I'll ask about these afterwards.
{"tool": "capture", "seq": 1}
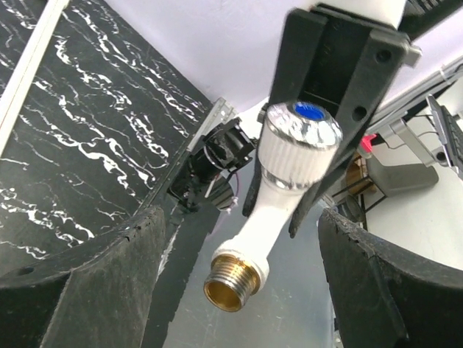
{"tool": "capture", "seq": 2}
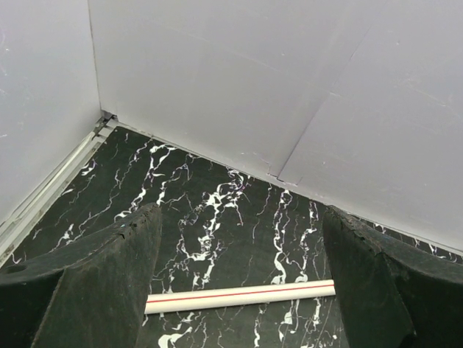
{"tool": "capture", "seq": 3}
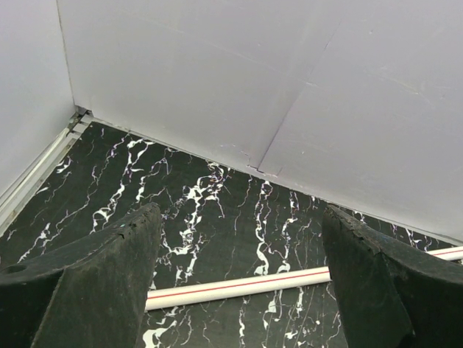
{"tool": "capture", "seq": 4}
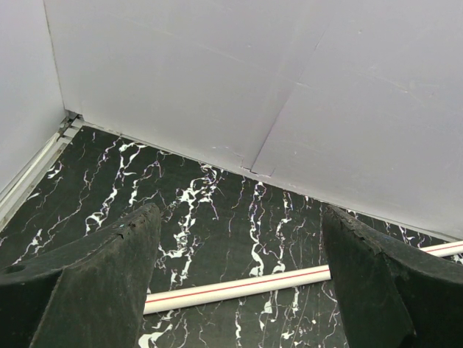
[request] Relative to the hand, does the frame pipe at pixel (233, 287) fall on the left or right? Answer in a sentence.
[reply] To grasp the frame pipe at pixel (233, 287), the jaws have to slide left.
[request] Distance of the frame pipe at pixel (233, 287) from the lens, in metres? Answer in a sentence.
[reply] The frame pipe at pixel (233, 287) is at a depth of 0.484 m.
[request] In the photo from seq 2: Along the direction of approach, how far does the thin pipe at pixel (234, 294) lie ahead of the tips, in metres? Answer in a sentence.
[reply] The axial distance from the jaws to the thin pipe at pixel (234, 294) is 0.084 m.
